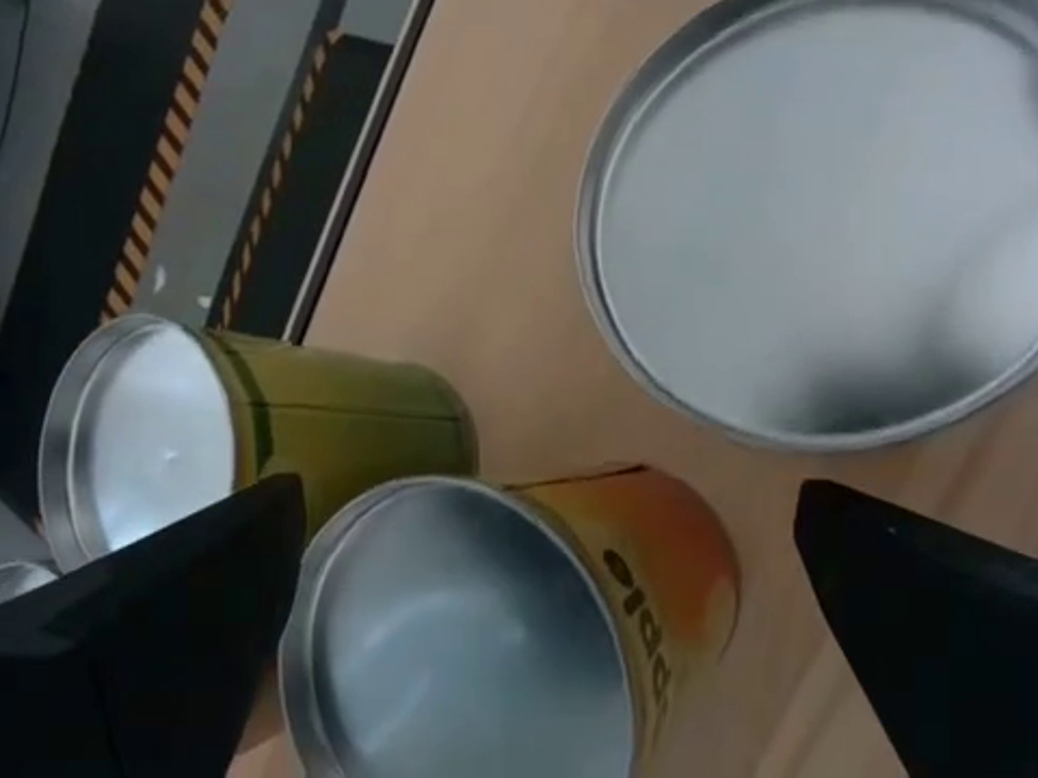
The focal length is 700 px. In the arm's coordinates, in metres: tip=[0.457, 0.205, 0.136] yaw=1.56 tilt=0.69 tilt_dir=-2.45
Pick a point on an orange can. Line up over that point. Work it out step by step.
Orange can: pixel (500, 627)
Where the gripper would land: (568, 517)
Offset right in the image ~ -0.010 m
Offset up in the image ~ -0.017 m
Image right, in the arm's axes = (cos(yaw), sin(yaw)) = (cos(1.56), sin(1.56)) = (0.011, 1.000)
Image up, in the arm's axes = (-sin(yaw), cos(yaw)) = (-1.000, 0.011)
Move = offset right * image right + offset up * image up = -0.010 * (0.011, 1.000) + (-0.017) * (-1.000, 0.011) = (0.017, -0.010) m
Goal = tip + move = (0.457, 0.205) + (0.017, -0.010) = (0.474, 0.195) m
Distance to move = sqrt(0.017**2 + (-0.010)**2) = 0.01972 m
Lined up before moving (within 0.02 m)? 0.01972 < 0.02, so yes
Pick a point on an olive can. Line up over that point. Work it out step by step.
Olive can: pixel (176, 433)
Where the gripper would land: (568, 517)
Offset right in the image ~ -0.080 m
Offset up in the image ~ 0.016 m
Image right, in the arm's axes = (cos(yaw), sin(yaw)) = (cos(1.56), sin(1.56)) = (0.011, 1.000)
Image up, in the arm's axes = (-sin(yaw), cos(yaw)) = (-1.000, 0.011)
Move = offset right * image right + offset up * image up = -0.080 * (0.011, 1.000) + 0.016 * (-1.000, 0.011) = (-0.017, -0.080) m
Goal = tip + move = (0.457, 0.205) + (-0.017, -0.080) = (0.440, 0.125) m
Distance to move = sqrt((-0.017)**2 + (-0.080)**2) = 0.082 m
Lined up before moving (within 0.02 m)? 0.082 >= 0.02, so no
